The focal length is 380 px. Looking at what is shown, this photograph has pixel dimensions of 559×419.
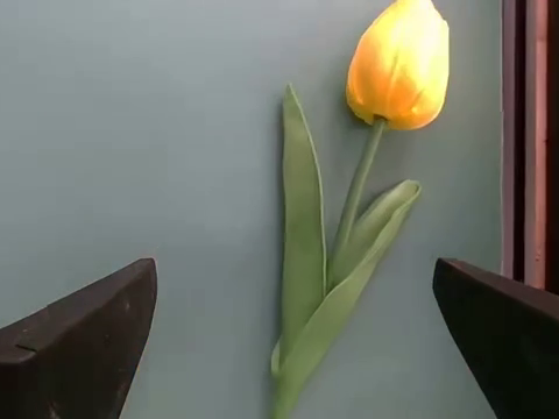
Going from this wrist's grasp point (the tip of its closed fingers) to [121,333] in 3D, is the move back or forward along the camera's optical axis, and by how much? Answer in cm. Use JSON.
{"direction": "back", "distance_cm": 2.7}

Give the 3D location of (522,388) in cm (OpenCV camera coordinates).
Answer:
(4.9, 3.6, 7.7)

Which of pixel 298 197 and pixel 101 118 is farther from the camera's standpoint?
pixel 298 197

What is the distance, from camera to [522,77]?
0.628ft

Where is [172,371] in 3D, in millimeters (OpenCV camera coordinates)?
(-38, 57, 132)

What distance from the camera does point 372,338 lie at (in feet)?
0.532

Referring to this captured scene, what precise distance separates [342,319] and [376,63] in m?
0.100

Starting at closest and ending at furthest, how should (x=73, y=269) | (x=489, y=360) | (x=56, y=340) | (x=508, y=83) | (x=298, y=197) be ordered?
(x=56, y=340), (x=489, y=360), (x=73, y=269), (x=298, y=197), (x=508, y=83)

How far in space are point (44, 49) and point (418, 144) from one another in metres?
0.151

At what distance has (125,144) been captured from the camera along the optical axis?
0.420 ft

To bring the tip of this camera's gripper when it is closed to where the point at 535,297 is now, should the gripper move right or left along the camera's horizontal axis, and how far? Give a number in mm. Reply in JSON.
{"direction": "right", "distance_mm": 47}

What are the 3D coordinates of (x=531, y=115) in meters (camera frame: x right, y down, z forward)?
(0.126, -0.047, 0.192)

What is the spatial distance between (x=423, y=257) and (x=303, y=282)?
0.062 metres

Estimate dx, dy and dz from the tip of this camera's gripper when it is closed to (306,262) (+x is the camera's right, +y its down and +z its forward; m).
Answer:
(0.003, 0.002, 0.037)

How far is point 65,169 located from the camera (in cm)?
12.1

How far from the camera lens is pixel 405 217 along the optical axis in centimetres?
16.8

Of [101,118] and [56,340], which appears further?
[101,118]

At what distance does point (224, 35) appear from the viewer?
0.464 ft

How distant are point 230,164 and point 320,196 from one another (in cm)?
3.8

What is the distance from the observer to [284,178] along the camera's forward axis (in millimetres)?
144

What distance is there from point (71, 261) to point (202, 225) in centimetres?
4.4

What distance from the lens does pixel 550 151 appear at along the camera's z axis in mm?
198

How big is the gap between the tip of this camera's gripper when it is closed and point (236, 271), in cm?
4.0

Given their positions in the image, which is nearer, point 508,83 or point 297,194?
point 297,194

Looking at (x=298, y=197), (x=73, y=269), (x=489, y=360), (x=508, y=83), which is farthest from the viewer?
(x=508, y=83)

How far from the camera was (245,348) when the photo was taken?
142mm

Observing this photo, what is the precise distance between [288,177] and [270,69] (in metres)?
0.043
